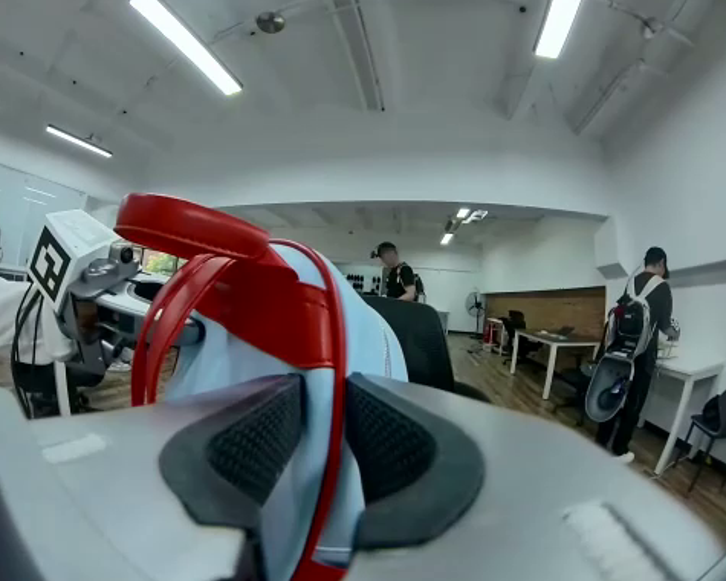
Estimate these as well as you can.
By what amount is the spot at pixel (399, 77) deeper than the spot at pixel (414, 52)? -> From the viewpoint, the spot at pixel (399, 77) is farther than the spot at pixel (414, 52) by approximately 0.33 metres.
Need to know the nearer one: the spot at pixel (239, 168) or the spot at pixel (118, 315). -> Weighing the spot at pixel (239, 168) against the spot at pixel (118, 315) for camera distance, the nearer is the spot at pixel (118, 315).
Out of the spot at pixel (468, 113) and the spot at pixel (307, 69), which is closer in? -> Of the spot at pixel (468, 113) and the spot at pixel (307, 69), the one in front from the camera's view is the spot at pixel (307, 69).
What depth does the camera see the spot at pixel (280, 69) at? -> The estimated depth of the spot at pixel (280, 69) from the camera is 1.80 metres.
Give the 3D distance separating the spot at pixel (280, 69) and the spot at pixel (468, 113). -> The distance of the spot at pixel (280, 69) from the spot at pixel (468, 113) is about 2.25 metres.
